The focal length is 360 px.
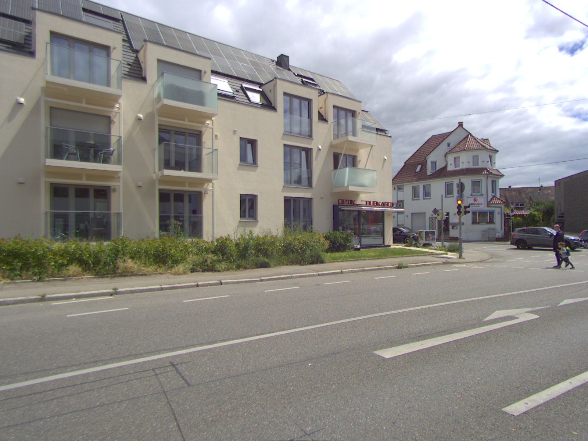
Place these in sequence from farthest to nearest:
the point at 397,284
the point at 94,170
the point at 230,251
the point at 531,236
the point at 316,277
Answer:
the point at 531,236 > the point at 94,170 > the point at 230,251 > the point at 316,277 > the point at 397,284

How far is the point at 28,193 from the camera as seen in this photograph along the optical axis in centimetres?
1333

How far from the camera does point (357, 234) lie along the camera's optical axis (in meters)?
23.0

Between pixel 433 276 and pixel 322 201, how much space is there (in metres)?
10.7

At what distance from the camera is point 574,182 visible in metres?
44.0

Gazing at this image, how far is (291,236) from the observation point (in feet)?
48.9

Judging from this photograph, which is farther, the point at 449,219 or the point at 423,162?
the point at 423,162

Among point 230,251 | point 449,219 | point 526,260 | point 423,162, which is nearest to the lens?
point 230,251

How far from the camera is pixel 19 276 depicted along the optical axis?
9.64 meters

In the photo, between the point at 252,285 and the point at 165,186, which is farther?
the point at 165,186

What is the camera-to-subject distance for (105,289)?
8.76m

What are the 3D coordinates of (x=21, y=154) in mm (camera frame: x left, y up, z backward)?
(9756, 2256, -13240)

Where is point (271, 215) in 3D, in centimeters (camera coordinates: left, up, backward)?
(120, 23, -1927)

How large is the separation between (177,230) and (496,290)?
11067mm

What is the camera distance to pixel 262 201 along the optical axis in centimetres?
1899

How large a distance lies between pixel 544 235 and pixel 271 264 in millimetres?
21958

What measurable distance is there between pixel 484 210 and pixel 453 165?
20.5 ft

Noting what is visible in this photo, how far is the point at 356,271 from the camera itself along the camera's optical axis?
13163mm

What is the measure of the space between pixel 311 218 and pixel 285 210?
3.93m

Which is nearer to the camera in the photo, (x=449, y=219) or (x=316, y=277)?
(x=316, y=277)

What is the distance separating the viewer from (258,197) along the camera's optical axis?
18856 millimetres

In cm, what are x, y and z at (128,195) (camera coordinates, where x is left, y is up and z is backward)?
(690, 99, -1525)

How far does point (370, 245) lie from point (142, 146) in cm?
1472
